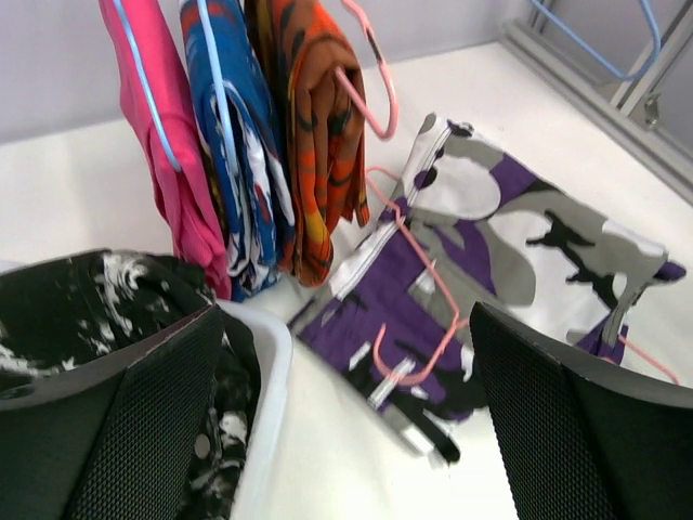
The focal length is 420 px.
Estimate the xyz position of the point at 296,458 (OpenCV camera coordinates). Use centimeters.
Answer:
(-5.1, 18.3, 39.4)

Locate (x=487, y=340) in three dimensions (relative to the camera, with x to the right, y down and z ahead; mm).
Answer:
(42, 24, 130)

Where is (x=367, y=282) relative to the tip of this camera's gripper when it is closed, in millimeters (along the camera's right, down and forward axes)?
(21, 3, 326)

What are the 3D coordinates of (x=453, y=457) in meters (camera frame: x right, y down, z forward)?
(0.097, 0.184, 0.398)

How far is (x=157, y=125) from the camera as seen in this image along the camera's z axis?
25.0 cm

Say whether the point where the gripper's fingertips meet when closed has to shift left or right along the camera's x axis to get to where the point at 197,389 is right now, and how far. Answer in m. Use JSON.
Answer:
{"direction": "left", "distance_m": 0.043}

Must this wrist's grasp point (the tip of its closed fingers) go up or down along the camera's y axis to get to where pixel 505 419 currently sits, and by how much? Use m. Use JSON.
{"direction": "down", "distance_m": 0.025}

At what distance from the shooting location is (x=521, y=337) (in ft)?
0.350

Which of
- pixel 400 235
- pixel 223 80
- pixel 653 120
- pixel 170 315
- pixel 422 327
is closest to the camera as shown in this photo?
pixel 223 80

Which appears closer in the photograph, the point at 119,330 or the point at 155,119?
the point at 155,119

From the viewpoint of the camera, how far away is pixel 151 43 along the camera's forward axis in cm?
27.7

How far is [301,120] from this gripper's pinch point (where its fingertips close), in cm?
18.1

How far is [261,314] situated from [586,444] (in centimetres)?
30.9

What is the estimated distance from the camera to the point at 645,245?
0.390m

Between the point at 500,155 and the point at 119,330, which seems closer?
the point at 119,330

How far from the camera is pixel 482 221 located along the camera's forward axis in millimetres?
470

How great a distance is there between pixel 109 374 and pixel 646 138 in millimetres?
777

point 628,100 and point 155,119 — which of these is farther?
point 628,100

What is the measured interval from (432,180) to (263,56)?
24.1 centimetres

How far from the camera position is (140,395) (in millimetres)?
90

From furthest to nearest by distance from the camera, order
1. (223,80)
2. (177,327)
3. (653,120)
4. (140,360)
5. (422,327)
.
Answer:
(653,120) → (422,327) → (223,80) → (177,327) → (140,360)

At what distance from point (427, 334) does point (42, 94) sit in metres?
0.620

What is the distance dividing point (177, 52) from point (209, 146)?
83 millimetres

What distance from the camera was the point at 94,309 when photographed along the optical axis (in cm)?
32.7

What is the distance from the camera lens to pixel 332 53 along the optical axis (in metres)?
0.257

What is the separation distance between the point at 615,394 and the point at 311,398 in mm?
384

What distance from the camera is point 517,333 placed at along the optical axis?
110 mm
